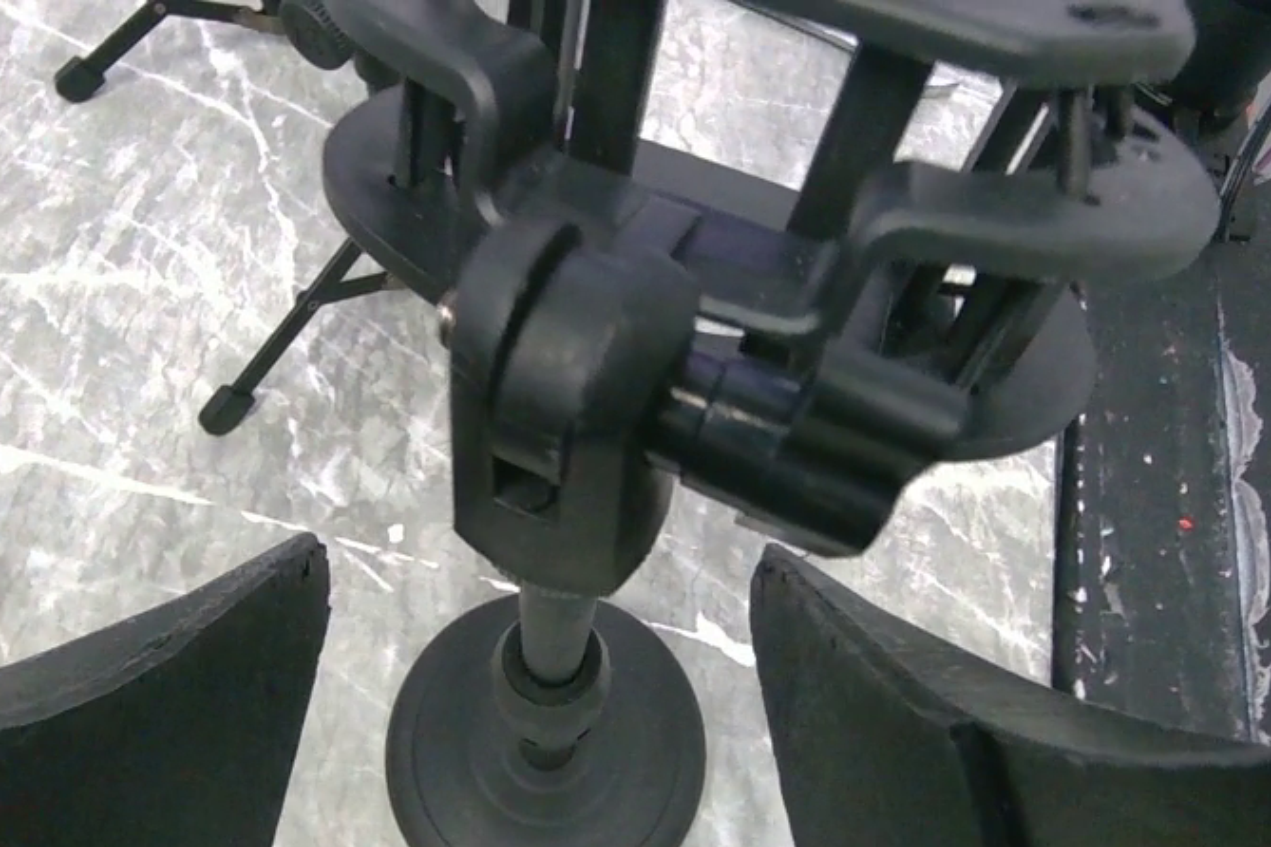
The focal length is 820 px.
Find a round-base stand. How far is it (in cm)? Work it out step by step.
Position in the image: (532, 840)
Opposite edges: (386, 753), (705, 753)
Size in the image = 705 - 386 = 319 px
Actual size ≈ 10.8 cm
Depth = focal length × actual size / size in the image = 820 × 10.8 / 319 = 27.8 cm
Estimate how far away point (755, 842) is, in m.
0.280
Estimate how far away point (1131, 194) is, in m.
0.078
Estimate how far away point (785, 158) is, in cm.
41.1
